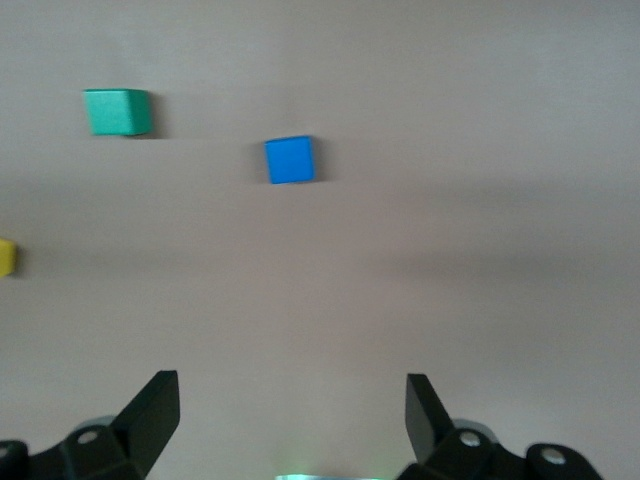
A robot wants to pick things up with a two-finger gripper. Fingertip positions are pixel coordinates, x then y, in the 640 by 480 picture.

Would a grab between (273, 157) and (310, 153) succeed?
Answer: No

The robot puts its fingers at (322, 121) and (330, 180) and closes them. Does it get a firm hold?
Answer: No

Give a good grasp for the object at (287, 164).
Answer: [[263, 161], [322, 155]]

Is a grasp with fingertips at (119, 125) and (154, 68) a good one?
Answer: No

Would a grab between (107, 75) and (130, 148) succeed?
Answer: Yes

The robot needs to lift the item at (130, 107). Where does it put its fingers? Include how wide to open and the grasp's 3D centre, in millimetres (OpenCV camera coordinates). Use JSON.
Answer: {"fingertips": [[104, 138], [138, 81]], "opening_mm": 81, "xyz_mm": [-239, -156, 456]}

